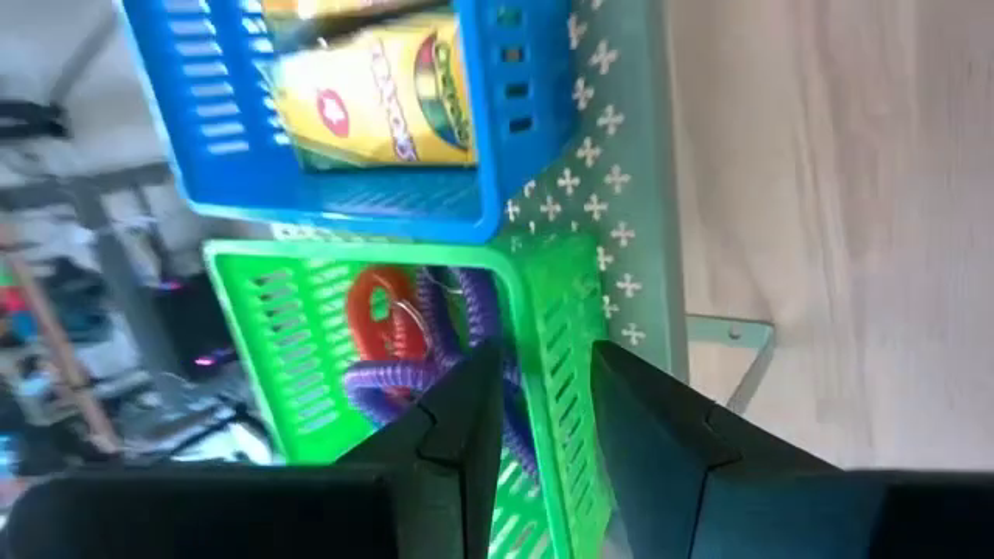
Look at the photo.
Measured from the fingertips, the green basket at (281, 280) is 12.7 cm away.
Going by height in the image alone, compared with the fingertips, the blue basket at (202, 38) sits higher.
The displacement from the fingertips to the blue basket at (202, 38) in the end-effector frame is 12.1 cm to the left, 7.8 cm up and 10.7 cm forward.
